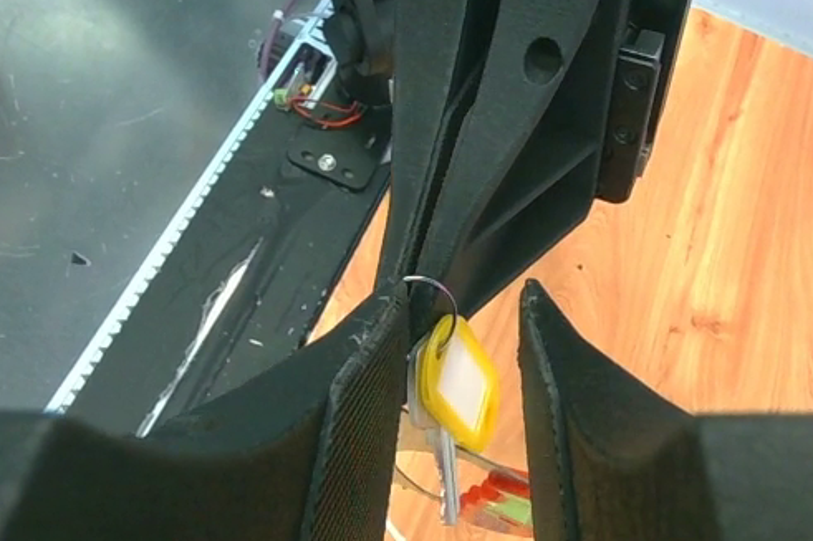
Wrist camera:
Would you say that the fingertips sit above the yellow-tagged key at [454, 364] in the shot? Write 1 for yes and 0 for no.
1
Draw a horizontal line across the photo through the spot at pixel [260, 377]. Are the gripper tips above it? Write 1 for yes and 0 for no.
1
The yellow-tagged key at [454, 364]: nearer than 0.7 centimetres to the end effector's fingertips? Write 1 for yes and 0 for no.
0
